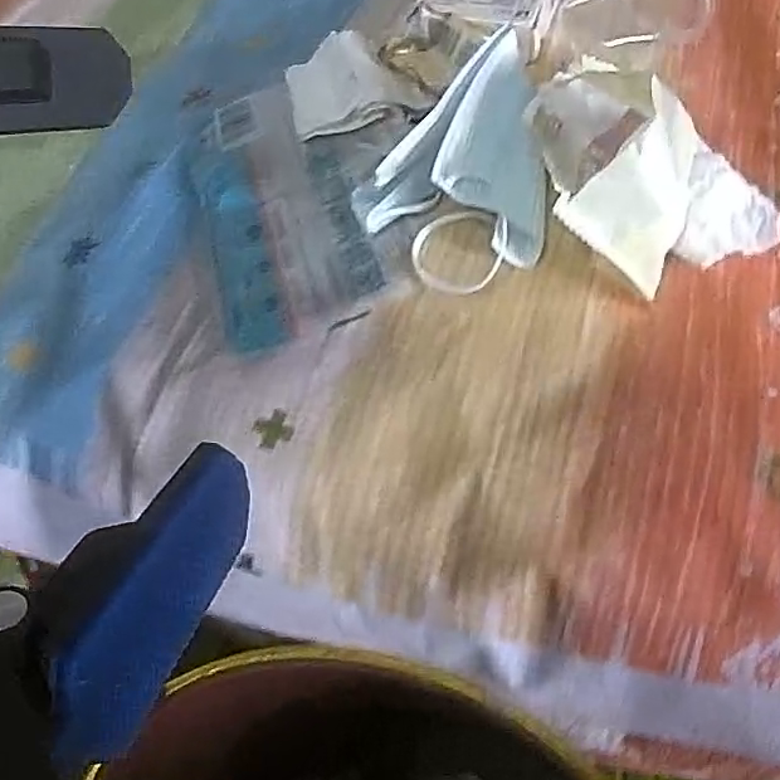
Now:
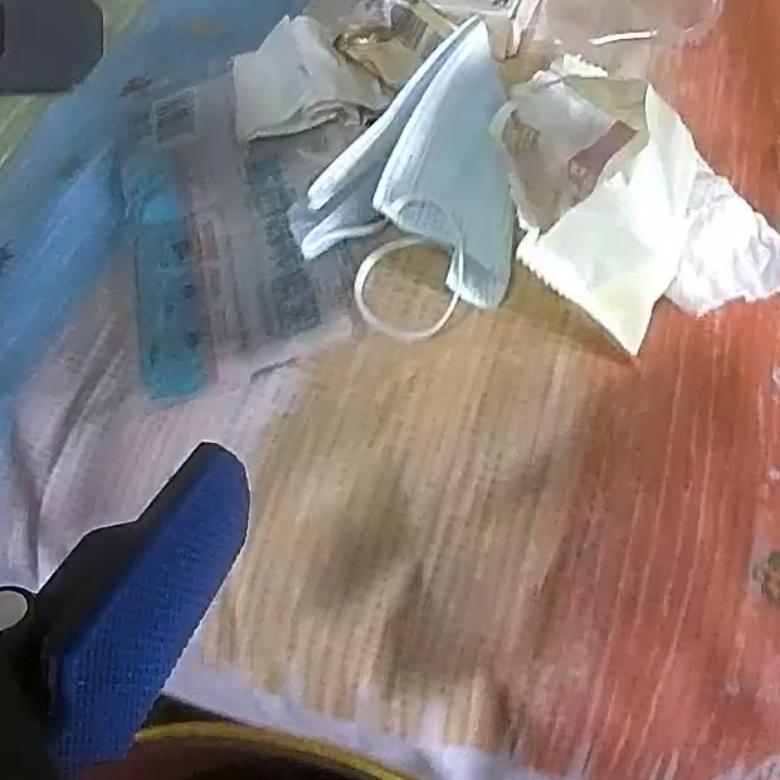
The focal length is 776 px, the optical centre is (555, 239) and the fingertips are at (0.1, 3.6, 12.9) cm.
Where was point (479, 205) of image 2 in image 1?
[518, 180]
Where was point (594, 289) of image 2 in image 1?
[616, 243]
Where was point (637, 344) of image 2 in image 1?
[653, 290]
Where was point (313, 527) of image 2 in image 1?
[387, 450]
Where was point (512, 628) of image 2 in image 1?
[559, 524]
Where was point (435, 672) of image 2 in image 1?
[494, 566]
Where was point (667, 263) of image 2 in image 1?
[675, 223]
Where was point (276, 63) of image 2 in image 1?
[327, 72]
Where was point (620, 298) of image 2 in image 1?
[638, 249]
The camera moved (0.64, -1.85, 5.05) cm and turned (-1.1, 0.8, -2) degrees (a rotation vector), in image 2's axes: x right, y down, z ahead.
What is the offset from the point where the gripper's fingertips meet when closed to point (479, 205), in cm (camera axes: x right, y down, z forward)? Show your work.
In image 1: (518, 180)
Lens distortion: small
With the camera's turn undone = (518, 180) rotated by (1.1, -0.8, 2) degrees = (509, 163)
Parallax in y = 163 − 205 = -42 px
Pixels from centre = 163 − 239 = -76 px
Depth = (focal length × move down − pixels from centre × move ahead) / parallax = (776 × (-1.85) − (-76) × 5.05) / (-42) = (-1435.6 − (-383.8)) / (-42) = -1051.8 / (-42) = 25.0 cm
Right of the camera = (x − centre x) × depth / focal length = (479 − 555) × 25.0 / 776 = -2.4 cm
Down from the camera = (y − centre y) × depth / focal length = (205 − 239) × 25.0 / 776 = -1.1 cm
From the fingertips = (right, down, depth) − fingertips = (-2.4, -1.1, 25.0) − (0.1, 3.6, 12.9) = (-2.5, -4.7, 12.1) cm
Between the fingers? no
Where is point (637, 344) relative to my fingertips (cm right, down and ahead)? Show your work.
In image 1: (653, 290)
Lens distortion: small
With the camera's turn undone = (653, 290) rotated by (1.1, -0.8, 2) degrees = (640, 278)
Parallax in y = 278 − 344 = -66 px
Pixels from centre = 278 − 239 = 39 px
Depth = (focal length × move down − pixels from centre × move ahead) / parallax = (776 × (-1.85) − 39 × 5.05) / (-66) = (-1435.6 − 196.95) / (-66) = -1632.55 / (-66) = 24.7 cm
Right of the camera = (x − centre x) × depth / focal length = (637 − 555) × 24.7 / 776 = 2.6 cm
Down from the camera = (y − centre y) × depth / focal length = (344 − 239) × 24.7 / 776 = 3.3 cm
From the fingertips = (right, down, depth) − fingertips = (2.6, 3.3, 24.7) − (0.1, 3.6, 12.9) = (2.5, -0.3, 11.8) cm
Between the fingers? no
